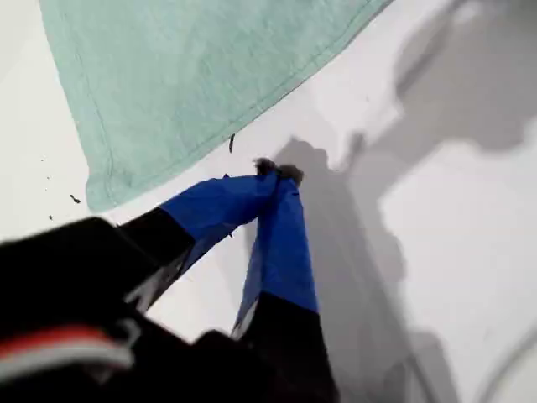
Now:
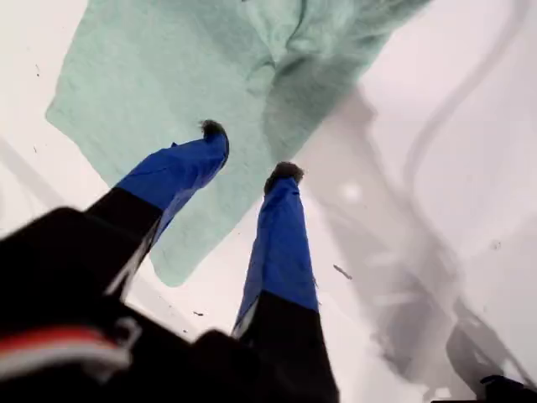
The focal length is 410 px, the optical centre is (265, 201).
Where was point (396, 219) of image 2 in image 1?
[395, 155]
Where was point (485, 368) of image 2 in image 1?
out of view
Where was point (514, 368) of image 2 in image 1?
out of view
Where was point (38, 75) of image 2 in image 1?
out of view
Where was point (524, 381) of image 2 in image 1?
out of view
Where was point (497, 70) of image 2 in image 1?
out of view
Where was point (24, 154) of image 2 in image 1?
out of view
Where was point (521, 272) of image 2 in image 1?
out of view
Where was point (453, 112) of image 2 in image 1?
out of view
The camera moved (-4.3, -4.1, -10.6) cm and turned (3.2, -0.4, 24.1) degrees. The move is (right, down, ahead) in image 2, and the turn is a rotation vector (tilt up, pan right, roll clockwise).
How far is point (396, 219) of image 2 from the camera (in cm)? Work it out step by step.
Same point in image 1: (395, 155)
Lens distortion: small
Corrected for the turn = (395, 155) rotated by (-3.2, 0.4, -24.1) degrees = (372, 128)
Parallax in y = 128 − 219 = -91 px
Pixels from centre = 128 − 201 = -73 px
Depth = (focal length × move down − pixels from centre × move ahead) ÷ parallax = (410 × (-4.1) − (-73) × (-10.6)) ÷ (-91) = (-1681 − 773.8) ÷ (-91) = -2454.8 ÷ (-91) = 27.0 cm
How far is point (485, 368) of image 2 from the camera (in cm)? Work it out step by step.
Same point in image 1: out of view, so can't triangulate
Depth by eye ≈ 27.3 cm
